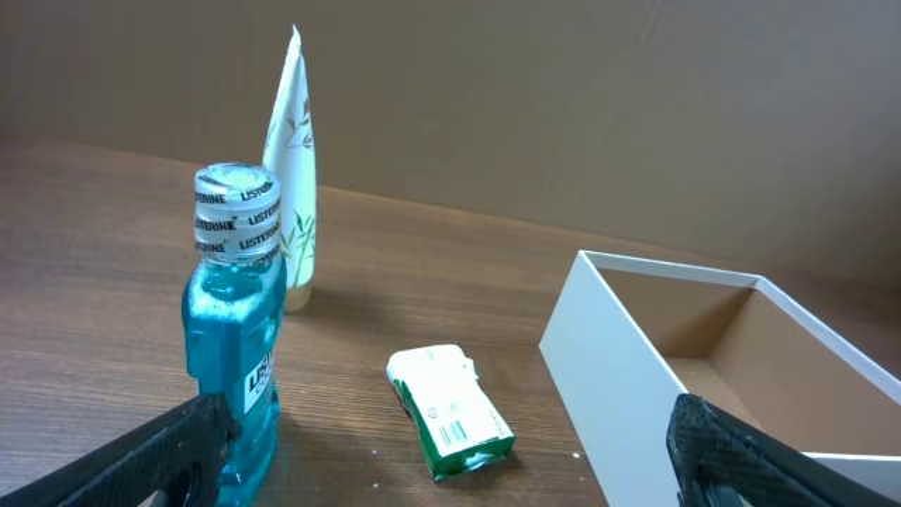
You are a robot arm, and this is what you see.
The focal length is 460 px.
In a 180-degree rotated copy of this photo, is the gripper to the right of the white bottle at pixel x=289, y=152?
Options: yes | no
no
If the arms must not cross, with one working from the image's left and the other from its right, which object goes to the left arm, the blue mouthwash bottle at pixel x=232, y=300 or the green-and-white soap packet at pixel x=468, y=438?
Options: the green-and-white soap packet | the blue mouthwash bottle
the blue mouthwash bottle
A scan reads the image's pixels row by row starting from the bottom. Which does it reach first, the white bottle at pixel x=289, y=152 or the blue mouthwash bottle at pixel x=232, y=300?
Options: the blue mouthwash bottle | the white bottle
the blue mouthwash bottle
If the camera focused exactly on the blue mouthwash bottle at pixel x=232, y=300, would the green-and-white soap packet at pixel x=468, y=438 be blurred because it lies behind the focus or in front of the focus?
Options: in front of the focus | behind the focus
behind the focus
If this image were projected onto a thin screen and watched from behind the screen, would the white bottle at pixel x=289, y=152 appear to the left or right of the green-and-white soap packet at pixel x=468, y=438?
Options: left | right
right
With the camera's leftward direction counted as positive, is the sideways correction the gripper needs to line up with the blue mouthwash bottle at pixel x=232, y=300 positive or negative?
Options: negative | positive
positive
